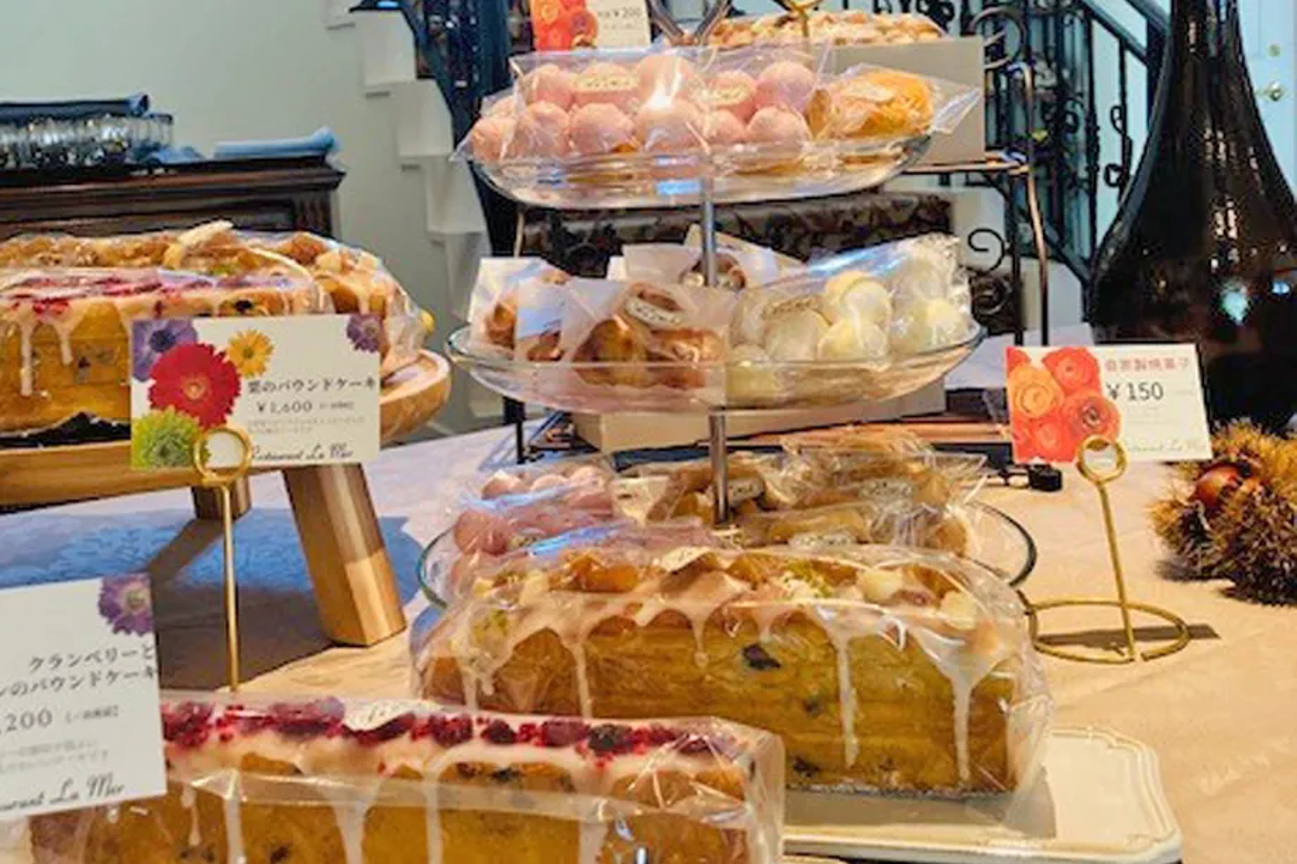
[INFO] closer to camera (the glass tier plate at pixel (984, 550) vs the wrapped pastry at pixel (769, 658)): the wrapped pastry
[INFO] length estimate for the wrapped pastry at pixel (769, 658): 19.5 cm
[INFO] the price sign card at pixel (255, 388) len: 8.7 cm
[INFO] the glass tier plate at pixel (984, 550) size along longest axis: 23.3 cm
